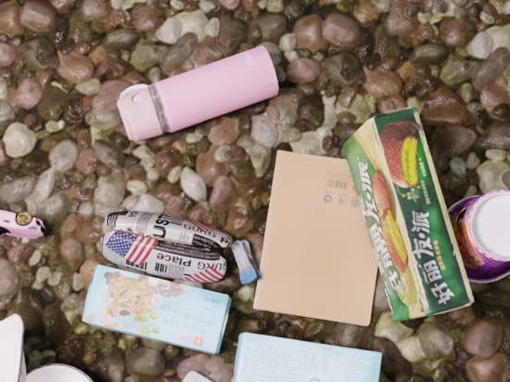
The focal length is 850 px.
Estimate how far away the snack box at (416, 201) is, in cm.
101.7
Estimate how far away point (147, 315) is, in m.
1.039
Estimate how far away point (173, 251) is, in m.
1.034
